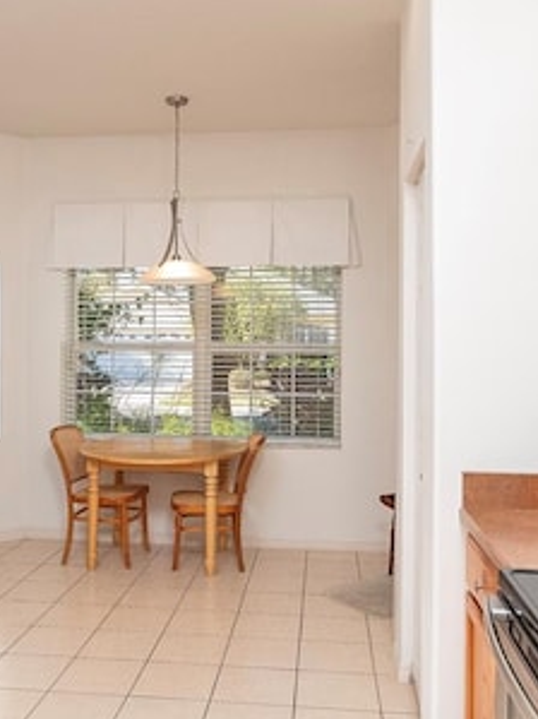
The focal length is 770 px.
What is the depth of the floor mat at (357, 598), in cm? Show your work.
Endpoints: (327, 593), (393, 598)
True span ~ 36.0 cm
Apparent span = sqrt((393 - 327)**2 + (598 - 593)**2) = 66 px
Distance from the camera = focal length * true span / apparent span = 770 * 36.0 / 66 = 420.0 cm
